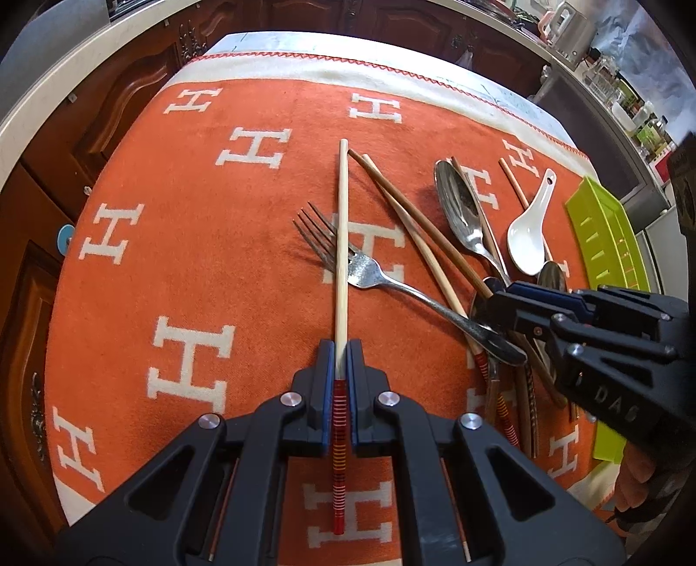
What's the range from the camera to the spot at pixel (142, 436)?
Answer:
Approximately 93 mm.
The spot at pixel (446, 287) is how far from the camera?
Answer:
About 149 mm from the camera.
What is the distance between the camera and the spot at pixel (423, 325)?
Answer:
It's 142 mm away.
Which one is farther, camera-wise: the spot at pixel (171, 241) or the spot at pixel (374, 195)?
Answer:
The spot at pixel (374, 195) is the farther one.
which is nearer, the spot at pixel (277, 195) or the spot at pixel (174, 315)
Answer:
The spot at pixel (174, 315) sits closer.
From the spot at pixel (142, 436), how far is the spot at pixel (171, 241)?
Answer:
Roughly 115 mm in a straight line.
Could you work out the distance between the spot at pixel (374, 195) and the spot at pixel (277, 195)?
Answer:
Roughly 62 mm in a straight line.
